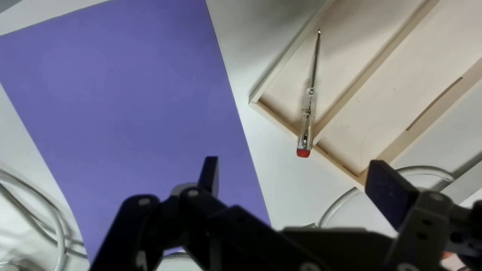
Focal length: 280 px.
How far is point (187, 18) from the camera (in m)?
0.30
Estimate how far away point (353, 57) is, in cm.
31.1
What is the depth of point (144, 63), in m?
0.32
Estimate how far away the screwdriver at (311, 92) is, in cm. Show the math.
True size ≈ 14.3 cm
Edges: (303, 157), (319, 28)
Apparent size = √((319 − 303)² + (157 − 28)²) = 130 px
Depth = focal length × true size ÷ apparent size = 280 × 14.3 ÷ 130 = 30.8 cm
